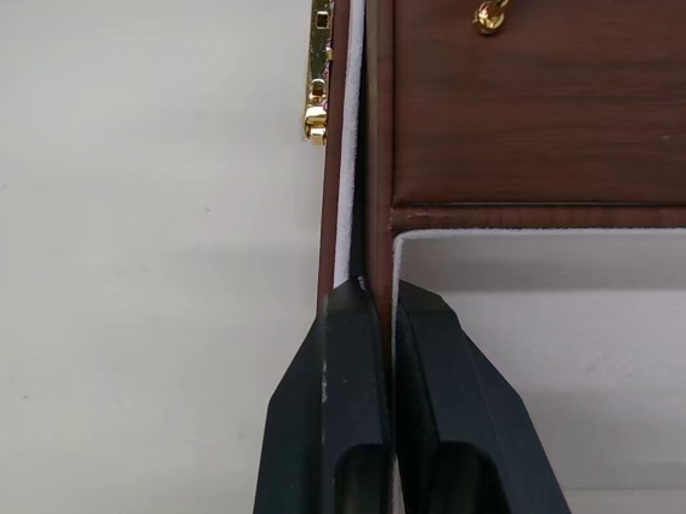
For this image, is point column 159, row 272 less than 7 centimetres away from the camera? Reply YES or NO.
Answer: NO.
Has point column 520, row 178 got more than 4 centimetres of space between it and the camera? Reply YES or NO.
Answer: YES.
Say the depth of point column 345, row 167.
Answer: 9 centimetres.
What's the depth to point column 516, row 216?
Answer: 8 centimetres.
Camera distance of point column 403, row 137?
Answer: 8 centimetres.
